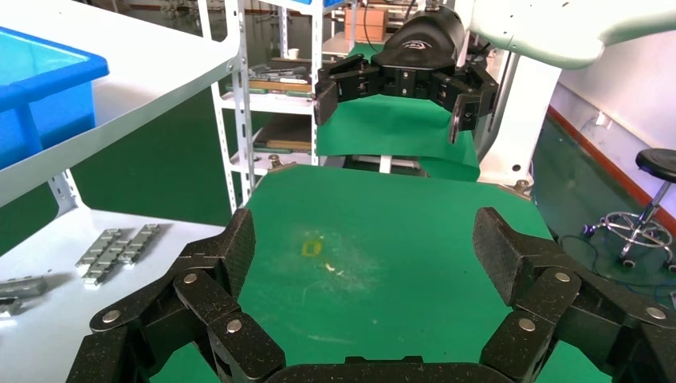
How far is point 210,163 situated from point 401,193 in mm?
2173

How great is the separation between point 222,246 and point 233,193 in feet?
6.308

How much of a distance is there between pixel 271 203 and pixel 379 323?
1.121ft

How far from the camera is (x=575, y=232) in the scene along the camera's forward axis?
2194 mm

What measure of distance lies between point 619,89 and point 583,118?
16.55 inches

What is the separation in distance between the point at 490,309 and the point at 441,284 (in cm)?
7.8

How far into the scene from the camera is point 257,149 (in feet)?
6.429

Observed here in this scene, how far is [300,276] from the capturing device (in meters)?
0.545

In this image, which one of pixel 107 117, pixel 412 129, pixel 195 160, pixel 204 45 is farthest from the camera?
pixel 195 160

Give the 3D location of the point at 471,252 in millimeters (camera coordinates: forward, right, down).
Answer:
(613, 235, 101)

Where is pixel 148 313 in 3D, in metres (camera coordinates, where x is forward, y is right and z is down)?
(0.096, -0.053, 0.033)

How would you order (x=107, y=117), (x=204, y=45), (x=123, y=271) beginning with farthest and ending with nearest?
(x=123, y=271) > (x=204, y=45) > (x=107, y=117)

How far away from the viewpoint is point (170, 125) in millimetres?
3149

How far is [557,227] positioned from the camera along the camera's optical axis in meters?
2.240

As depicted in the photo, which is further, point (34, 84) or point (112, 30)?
point (112, 30)

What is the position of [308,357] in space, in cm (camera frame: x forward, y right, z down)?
(43.3, -3.8, 20.2)

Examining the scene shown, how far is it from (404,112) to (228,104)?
0.856 metres

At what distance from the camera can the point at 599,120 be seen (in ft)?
10.104

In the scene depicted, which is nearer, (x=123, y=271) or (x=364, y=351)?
(x=364, y=351)

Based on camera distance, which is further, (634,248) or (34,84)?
(634,248)

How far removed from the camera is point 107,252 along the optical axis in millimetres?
722

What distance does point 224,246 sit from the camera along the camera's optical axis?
0.124m

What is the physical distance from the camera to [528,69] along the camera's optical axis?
184.9 centimetres
